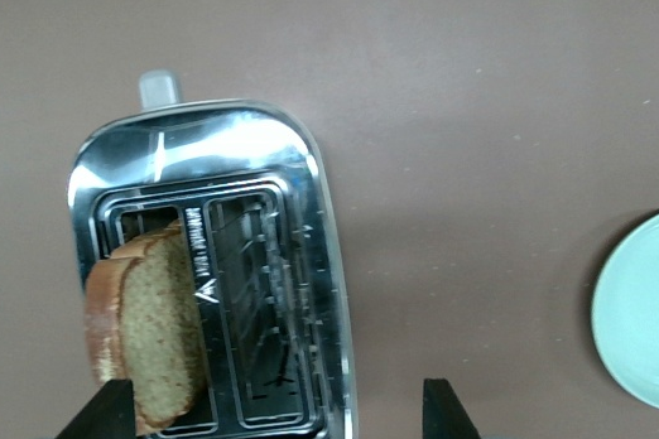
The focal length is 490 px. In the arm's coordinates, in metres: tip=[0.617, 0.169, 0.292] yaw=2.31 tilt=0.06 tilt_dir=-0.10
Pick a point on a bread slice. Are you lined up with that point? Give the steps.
Bread slice: at (143, 316)
Spot straight below the gripper: (302, 286)
Offset right in the image ≈ -0.085 m
Offset up in the image ≈ -0.009 m
Image right, in the arm's axes = (cos(yaw), sin(yaw)) = (cos(2.31), sin(2.31)) = (-0.674, 0.739)
Image up, in the arm's axes = (-sin(yaw), cos(yaw)) = (-0.739, -0.674)
Move = offset right × image right + offset up × image up = -0.085 × (-0.674, 0.739) + (-0.009) × (-0.739, -0.674) = (0.064, -0.057) m
New position = tip + move = (0.617, 0.169) + (0.064, -0.057) = (0.681, 0.112) m
Length of the move = √(0.064² + (-0.057)²) = 0.086 m
Lined up (within 0.02 m)? 0.086 ≥ 0.02, so no
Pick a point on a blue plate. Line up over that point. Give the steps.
Blue plate: at (653, 290)
Spot straight below the gripper: (302, 286)
Offset right in the image ≈ 0.317 m
Offset up in the image ≈ -0.063 m
Image right, in the arm's axes = (cos(yaw), sin(yaw)) = (cos(2.31), sin(2.31)) = (-0.674, 0.739)
Image up, in the arm's axes = (-sin(yaw), cos(yaw)) = (-0.739, -0.674)
Move = offset right × image right + offset up × image up = 0.317 × (-0.674, 0.739) + (-0.063) × (-0.739, -0.674) = (-0.167, 0.277) m
New position = tip + move = (0.617, 0.169) + (-0.167, 0.277) = (0.450, 0.446) m
Length of the move = √((-0.167)² + 0.277²) = 0.323 m
Lined up already (within 0.02 m)? 0.323 ≥ 0.02, so no
